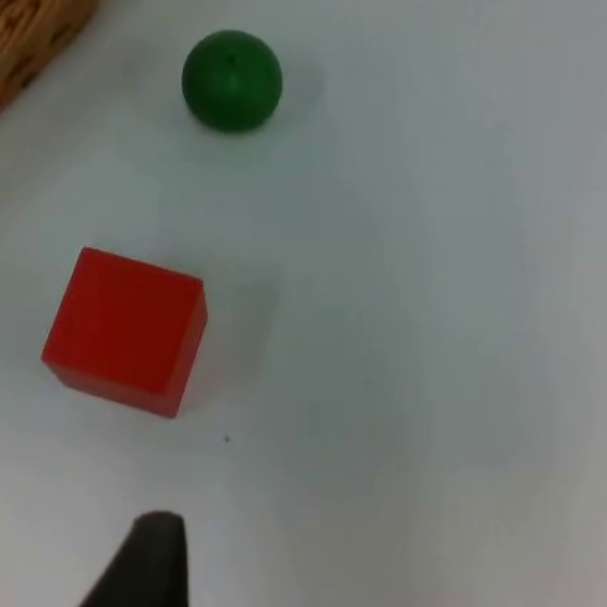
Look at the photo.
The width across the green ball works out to 1.7 in.
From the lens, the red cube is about 13.2 in away.
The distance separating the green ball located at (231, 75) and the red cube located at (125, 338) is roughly 5.1 in.
